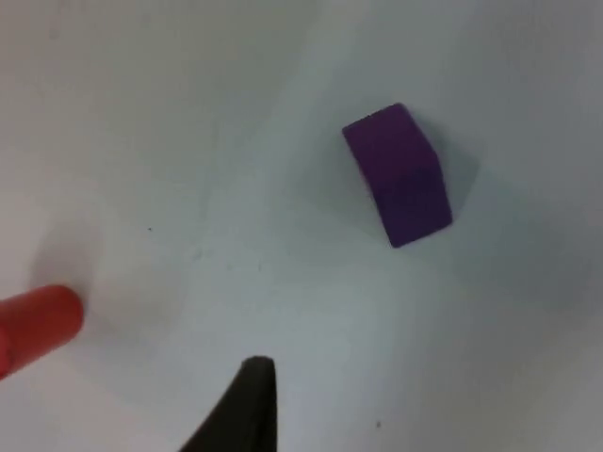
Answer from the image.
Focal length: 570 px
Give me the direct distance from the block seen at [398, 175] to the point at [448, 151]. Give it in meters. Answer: The distance is about 0.047 m.
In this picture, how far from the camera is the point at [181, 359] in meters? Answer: That's 0.270 m.
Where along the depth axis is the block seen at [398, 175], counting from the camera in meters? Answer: Depth: 0.224 m.
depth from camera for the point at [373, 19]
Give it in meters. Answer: Estimated at 0.260 m.
